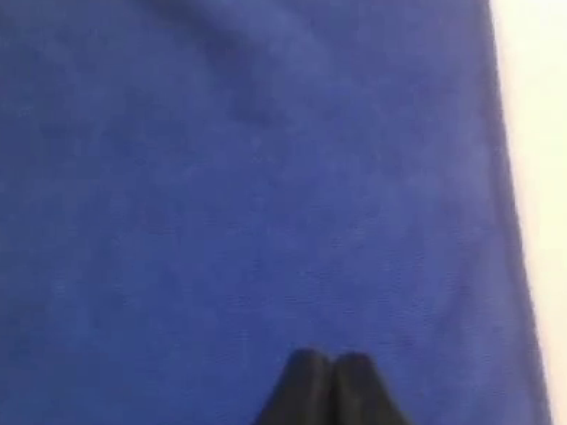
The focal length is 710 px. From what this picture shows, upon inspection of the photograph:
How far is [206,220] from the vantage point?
0.787ft

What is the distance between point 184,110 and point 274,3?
0.048 metres

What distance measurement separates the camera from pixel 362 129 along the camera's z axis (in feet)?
0.776

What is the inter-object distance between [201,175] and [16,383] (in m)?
0.091

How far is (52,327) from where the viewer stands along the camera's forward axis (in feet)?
0.794

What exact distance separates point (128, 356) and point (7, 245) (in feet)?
0.184

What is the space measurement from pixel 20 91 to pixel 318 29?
0.345ft

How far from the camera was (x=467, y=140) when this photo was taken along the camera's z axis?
0.758ft

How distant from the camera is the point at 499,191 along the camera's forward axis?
8.96 inches

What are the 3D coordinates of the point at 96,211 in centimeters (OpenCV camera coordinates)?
(-6.3, 0.0, 24.5)

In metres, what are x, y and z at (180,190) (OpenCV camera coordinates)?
(-0.035, -0.008, 0.242)

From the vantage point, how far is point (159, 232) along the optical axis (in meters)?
0.241

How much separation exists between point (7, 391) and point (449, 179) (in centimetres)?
16.0

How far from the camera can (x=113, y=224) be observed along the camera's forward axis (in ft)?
0.801

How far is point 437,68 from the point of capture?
0.235 m

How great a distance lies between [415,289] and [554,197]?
5.4 cm

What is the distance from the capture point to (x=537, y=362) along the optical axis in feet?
0.721

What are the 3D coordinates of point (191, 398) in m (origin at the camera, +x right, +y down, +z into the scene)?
(-0.029, 0.060, 0.232)
